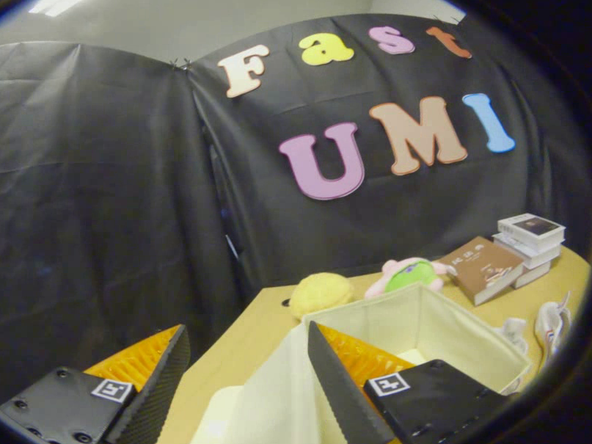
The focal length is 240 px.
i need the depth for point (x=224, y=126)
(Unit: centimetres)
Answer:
Roughly 99.2 centimetres
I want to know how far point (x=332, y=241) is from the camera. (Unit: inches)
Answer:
Roughly 40.5 inches
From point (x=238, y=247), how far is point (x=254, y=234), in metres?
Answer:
Roughly 0.113 metres
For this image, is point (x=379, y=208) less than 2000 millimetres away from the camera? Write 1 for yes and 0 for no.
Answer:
1
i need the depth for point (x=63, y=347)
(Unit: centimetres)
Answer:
Roughly 32.5 centimetres
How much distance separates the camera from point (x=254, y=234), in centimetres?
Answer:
Roughly 109.0 centimetres
